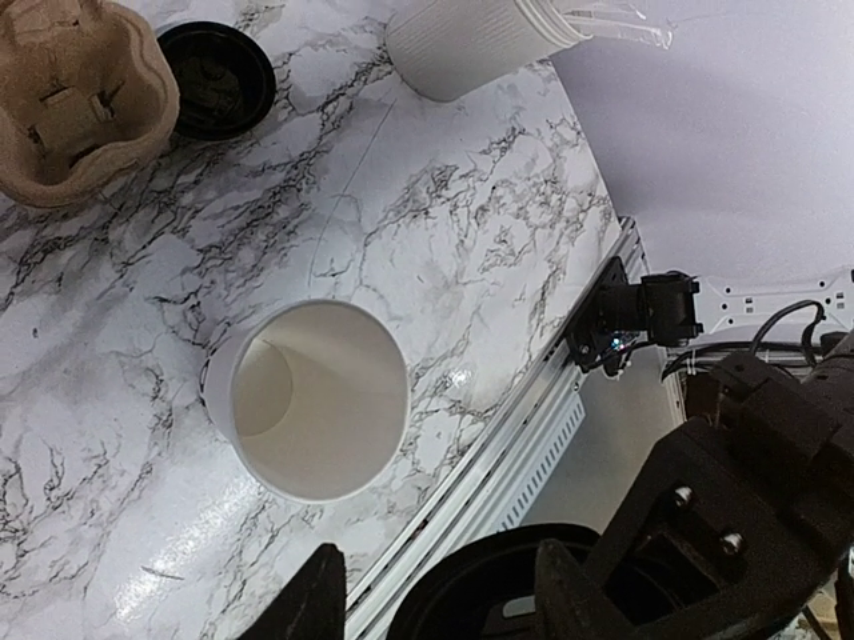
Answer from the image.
from the camera's view, the round black lid at pixel (219,83) is, relative to the brown pulp cup carrier at pixel (74,100), on the right.
Which way the ribbed white cylinder at pixel (467,40) moves to reach the brown pulp cup carrier at pixel (74,100), left or right in the image: left.
In distance from the camera, the brown pulp cup carrier at pixel (74,100) compared with the ribbed white cylinder at pixel (467,40) is closer.
The vertical direction in the image that takes the gripper toward the ribbed white cylinder at pixel (467,40) is up.
